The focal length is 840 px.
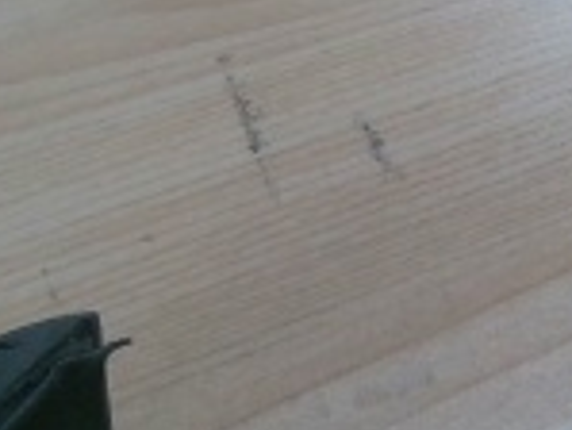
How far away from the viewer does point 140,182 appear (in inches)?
6.47

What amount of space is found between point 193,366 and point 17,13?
107 millimetres

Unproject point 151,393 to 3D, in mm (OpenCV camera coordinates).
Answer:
(-21, 29, 135)

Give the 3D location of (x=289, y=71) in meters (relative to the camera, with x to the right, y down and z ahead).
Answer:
(0.001, -0.029, 0.175)

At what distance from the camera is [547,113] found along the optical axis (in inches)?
6.11

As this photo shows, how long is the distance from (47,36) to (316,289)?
0.095 meters

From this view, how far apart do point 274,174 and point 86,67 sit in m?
0.055

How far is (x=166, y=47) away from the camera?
0.613ft

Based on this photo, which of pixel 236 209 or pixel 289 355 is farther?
pixel 236 209

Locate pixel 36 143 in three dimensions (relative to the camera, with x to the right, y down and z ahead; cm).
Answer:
(-4.9, -1.4, 17.6)

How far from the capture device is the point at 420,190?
0.490ft

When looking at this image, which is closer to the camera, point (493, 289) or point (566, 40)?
point (493, 289)

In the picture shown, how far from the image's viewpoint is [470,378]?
0.125m

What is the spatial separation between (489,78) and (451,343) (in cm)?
5.9

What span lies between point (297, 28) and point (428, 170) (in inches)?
1.95

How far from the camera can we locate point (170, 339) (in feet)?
0.462

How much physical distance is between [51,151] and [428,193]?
76mm

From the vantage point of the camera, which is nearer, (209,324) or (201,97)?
(209,324)

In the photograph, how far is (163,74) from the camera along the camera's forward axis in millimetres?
182

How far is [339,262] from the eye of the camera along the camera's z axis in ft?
0.470

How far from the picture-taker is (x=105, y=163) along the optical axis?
0.169 m
